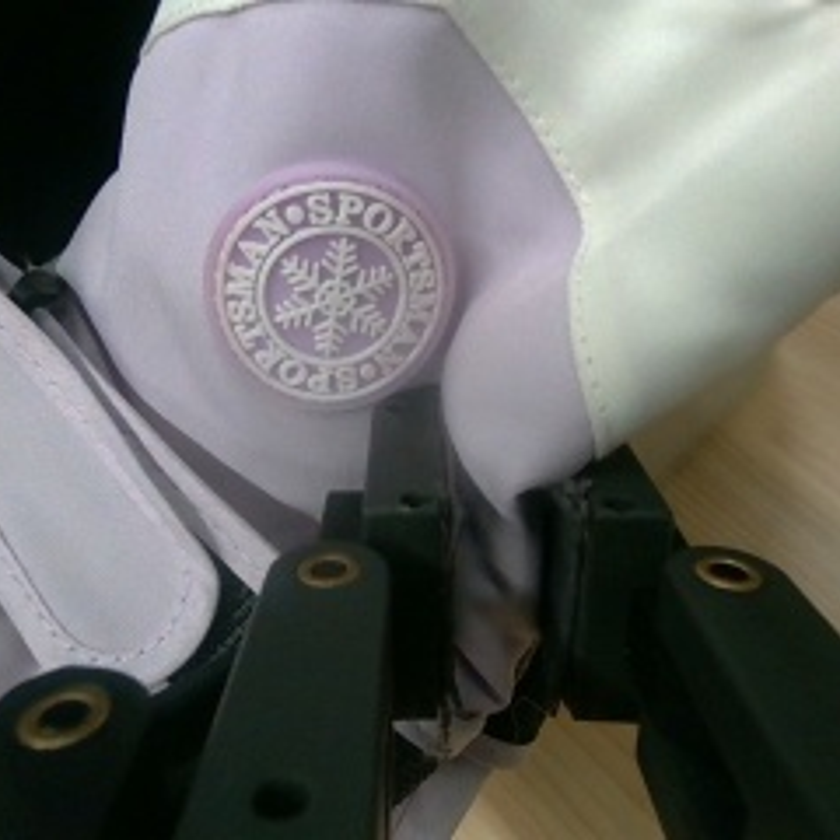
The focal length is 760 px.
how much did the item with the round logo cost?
can't tell from the photo
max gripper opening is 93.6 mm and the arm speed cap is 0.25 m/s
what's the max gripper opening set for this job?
the max gripper opening is 93.6 mm.
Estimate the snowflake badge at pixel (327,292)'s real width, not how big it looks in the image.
approx. 28 mm
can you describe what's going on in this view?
a black jointed gripper is pinching a piece of pale fabric gear between its two jaws. the fabric is lilac and off-white with stitched seams, and it has a round raised emblem on it. there's a light wood-look surface underneath and a very dark area in the top left corner.
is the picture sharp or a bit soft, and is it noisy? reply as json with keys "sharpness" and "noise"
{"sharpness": "a bit soft", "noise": "some"}
